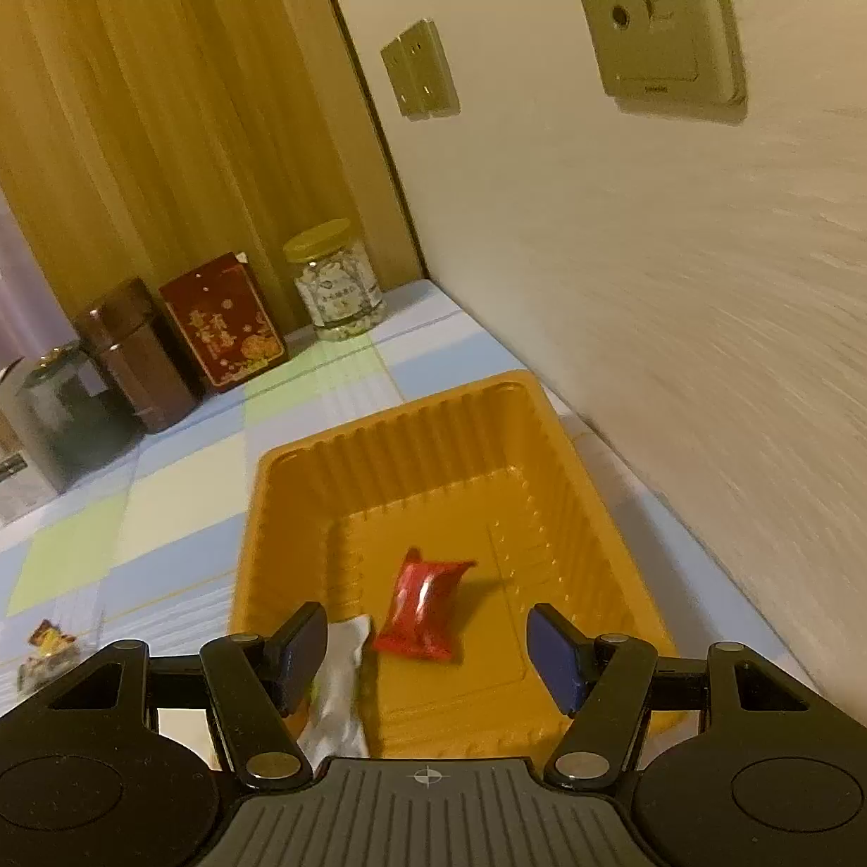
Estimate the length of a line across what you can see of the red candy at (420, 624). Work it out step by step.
Physical size: about 6.1 cm
Edge pixels: (413, 659), (434, 560)
Size in pixels = sqrt((434 - 413)^2 + (659 - 560)^2) = 101 px
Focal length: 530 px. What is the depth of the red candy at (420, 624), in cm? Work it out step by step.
Depth = focal length * physical size / size in pixels = 530 * 6.1 / 101 = 32.0 cm
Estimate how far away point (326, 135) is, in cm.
58.4
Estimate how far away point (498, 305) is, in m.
0.511
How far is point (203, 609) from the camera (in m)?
0.394
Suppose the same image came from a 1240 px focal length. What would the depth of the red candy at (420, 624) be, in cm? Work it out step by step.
Depth = focal length * physical size / size in pixels = 1240 * 6.1 / 101 = 74.9 cm
